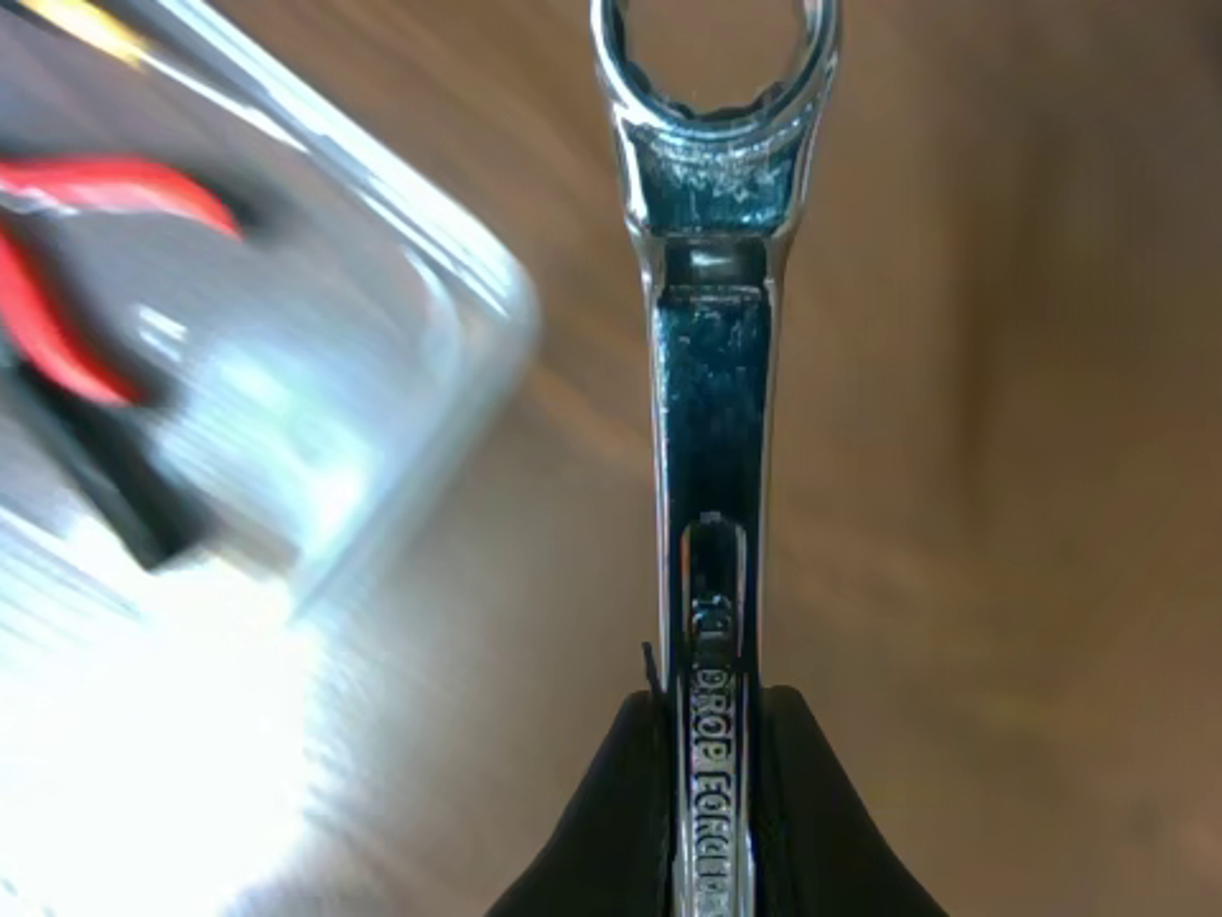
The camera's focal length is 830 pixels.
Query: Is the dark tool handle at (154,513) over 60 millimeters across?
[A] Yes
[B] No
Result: B
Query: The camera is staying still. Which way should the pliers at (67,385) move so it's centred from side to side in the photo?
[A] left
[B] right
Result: B
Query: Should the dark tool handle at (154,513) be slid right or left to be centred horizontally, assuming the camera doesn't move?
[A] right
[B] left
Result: A
